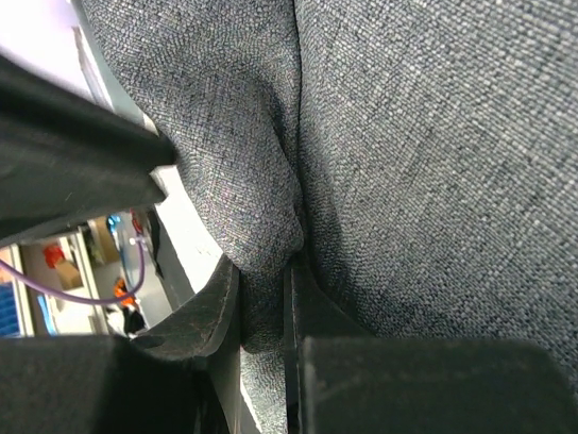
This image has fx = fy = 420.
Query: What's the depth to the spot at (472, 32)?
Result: 73 millimeters.
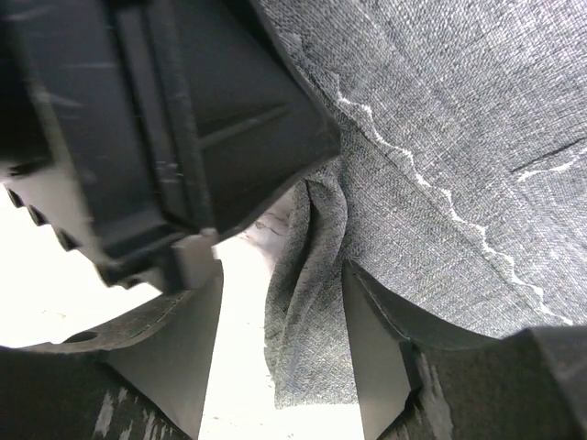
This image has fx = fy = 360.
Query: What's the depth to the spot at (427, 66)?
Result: 126 millimeters.
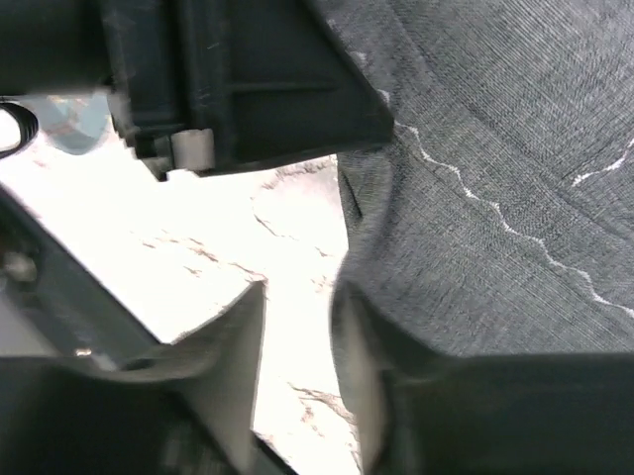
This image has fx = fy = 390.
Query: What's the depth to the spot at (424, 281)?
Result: 189 millimeters.
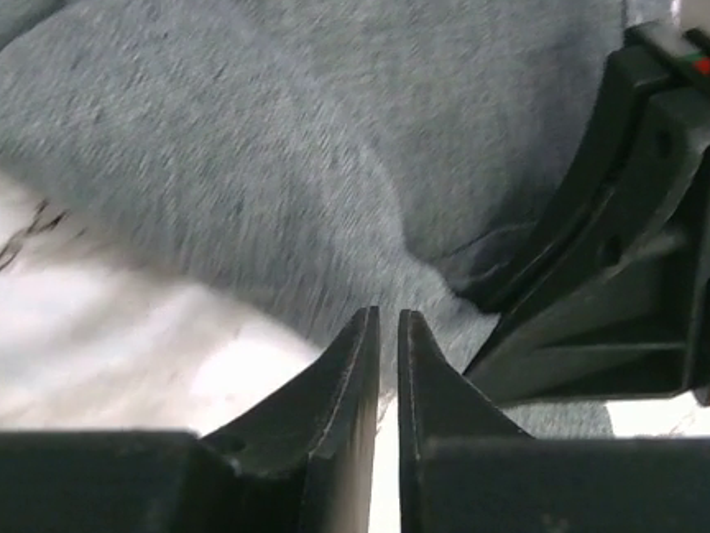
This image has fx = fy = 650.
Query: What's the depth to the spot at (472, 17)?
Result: 203 millimeters.
